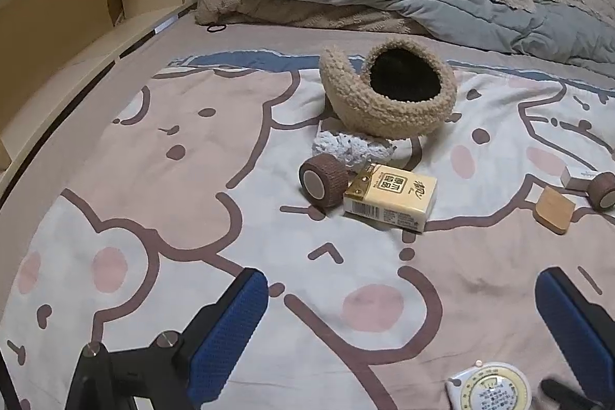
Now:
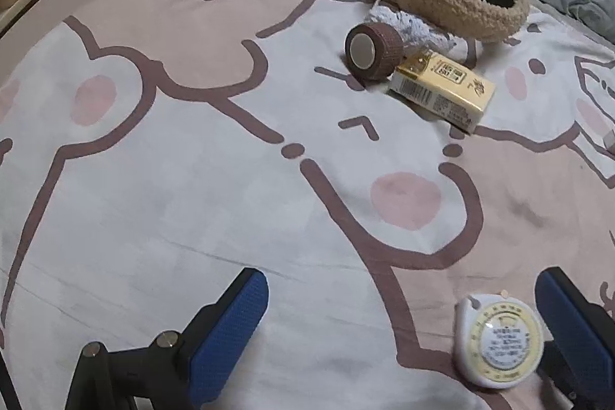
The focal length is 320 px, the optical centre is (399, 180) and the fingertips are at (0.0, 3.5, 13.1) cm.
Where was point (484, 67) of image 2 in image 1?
[430, 156]
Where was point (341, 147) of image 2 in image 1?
[313, 276]
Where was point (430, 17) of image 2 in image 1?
[366, 131]
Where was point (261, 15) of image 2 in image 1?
[226, 163]
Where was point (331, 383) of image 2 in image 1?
out of view
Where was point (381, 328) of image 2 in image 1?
out of view
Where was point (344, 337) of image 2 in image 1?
out of view
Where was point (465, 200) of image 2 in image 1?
[423, 295]
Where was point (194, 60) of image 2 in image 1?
[181, 223]
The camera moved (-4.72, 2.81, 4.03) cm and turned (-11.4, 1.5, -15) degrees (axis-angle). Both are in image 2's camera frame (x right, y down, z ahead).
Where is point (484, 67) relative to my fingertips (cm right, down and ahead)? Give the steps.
In image 1: (430, 156)
Lens distortion: too large to triangulate
Depth by eye ≈ 30.2 cm
Right of the camera ≈ 8.7 cm
Down from the camera ≈ -11.5 cm
Offset = (right, down, depth) − fingertips = (8.7, -11.5, 30.2) − (0.0, 3.5, 13.1) = (8.7, -15.0, 17.1) cm
If I closed now, would that point be between the fingertips? no
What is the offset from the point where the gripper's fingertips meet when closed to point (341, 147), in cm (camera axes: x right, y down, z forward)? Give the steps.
In image 1: (313, 276)
Lens distortion: too large to triangulate
Depth by eye ≈ 19.9 cm
Right of the camera = (x − centre x) × depth / focal length = (341 − 399) × 19.9 / 320 = -3.6 cm
Down from the camera = (y − centre y) × depth / focal length = (147 − 180) × 19.9 / 320 = -2.1 cm
Offset = (right, down, depth) − fingertips = (-3.6, -2.1, 19.9) − (0.0, 3.5, 13.1) = (-3.6, -5.6, 6.8) cm
If I closed now, would that point be between the fingertips? no
